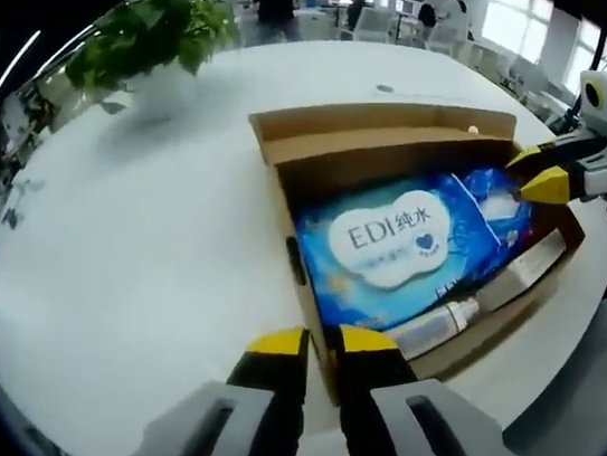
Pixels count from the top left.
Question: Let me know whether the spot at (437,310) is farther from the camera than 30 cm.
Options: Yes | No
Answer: No

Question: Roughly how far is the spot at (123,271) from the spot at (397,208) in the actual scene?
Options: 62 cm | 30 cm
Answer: 30 cm

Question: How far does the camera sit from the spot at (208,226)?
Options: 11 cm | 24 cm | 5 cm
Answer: 24 cm

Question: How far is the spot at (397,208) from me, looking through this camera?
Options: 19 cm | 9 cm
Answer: 19 cm

